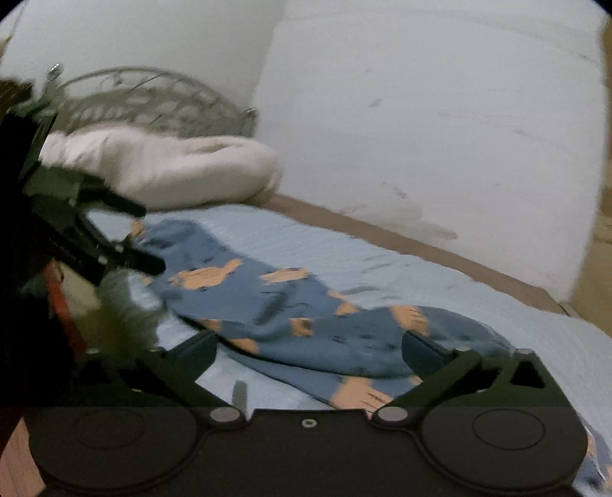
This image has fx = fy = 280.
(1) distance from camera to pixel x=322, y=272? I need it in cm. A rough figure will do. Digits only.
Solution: 48
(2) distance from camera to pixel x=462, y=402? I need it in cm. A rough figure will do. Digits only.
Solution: 5
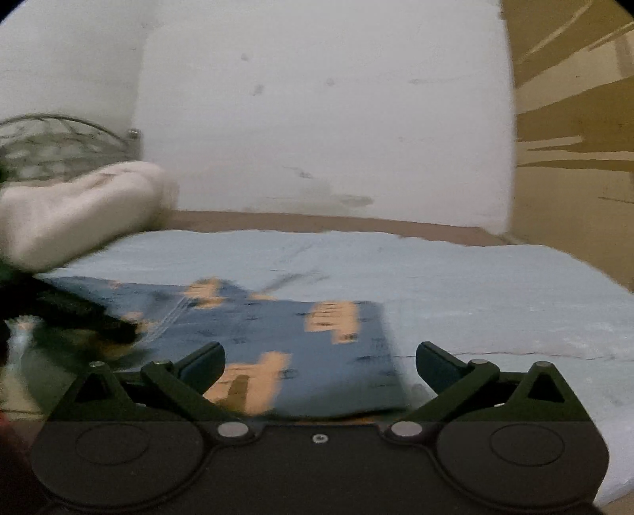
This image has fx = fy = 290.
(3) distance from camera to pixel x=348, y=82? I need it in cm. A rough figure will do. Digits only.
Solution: 129
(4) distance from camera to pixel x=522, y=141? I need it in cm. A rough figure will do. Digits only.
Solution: 109
